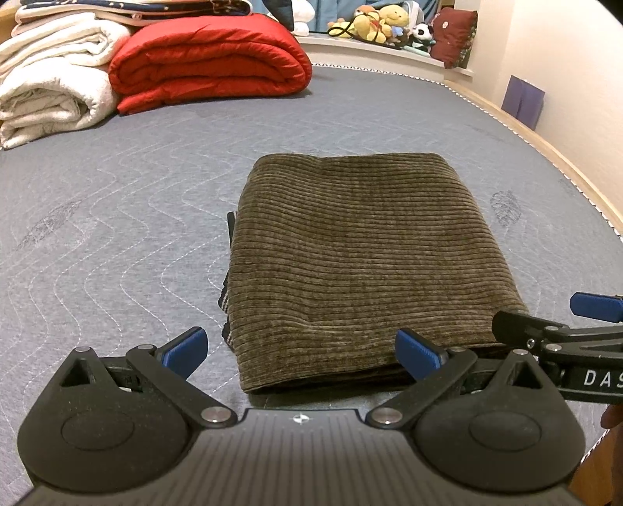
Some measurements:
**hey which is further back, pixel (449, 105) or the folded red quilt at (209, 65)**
pixel (449, 105)

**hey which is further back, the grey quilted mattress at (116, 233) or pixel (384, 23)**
pixel (384, 23)

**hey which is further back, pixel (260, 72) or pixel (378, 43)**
pixel (378, 43)

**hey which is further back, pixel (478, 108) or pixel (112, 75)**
pixel (478, 108)

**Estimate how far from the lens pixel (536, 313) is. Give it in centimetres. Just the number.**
29.2

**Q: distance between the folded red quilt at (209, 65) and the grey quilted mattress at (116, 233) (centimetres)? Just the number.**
60.3

